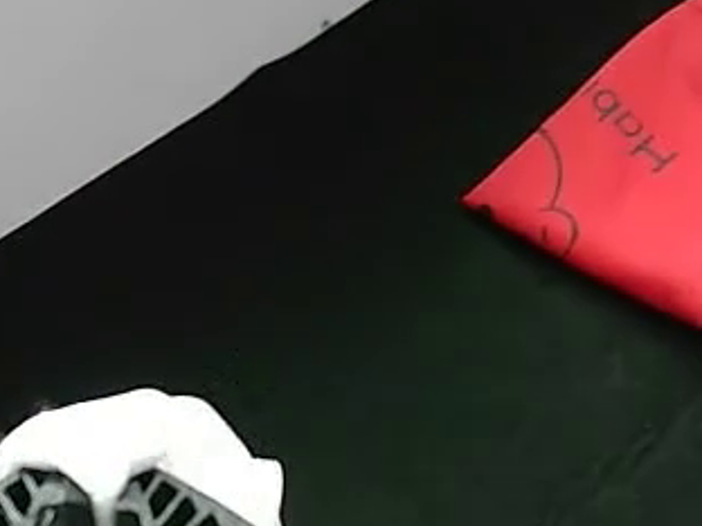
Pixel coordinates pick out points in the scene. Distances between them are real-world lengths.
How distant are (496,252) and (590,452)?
13.0 centimetres

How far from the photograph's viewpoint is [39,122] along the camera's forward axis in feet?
1.975

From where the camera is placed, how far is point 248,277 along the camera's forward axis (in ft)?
1.861

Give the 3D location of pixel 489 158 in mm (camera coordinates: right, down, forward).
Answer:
(78, -60, 613)

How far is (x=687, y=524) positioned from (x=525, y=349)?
0.109 meters

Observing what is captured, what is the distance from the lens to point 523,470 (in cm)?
46.6

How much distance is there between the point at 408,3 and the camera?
2.427ft

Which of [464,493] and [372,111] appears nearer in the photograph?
[464,493]

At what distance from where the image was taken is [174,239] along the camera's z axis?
59.8 centimetres

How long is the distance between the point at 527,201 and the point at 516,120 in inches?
3.33

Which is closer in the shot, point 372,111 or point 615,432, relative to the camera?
point 615,432

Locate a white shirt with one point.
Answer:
(140, 443)

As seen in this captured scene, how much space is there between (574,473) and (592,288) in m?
0.109

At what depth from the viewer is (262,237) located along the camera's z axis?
59.0 cm

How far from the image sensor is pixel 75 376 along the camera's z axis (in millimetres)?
531

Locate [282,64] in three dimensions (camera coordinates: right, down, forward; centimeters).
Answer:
(-4.7, -13.7, 71.0)

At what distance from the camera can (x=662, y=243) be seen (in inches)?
20.70
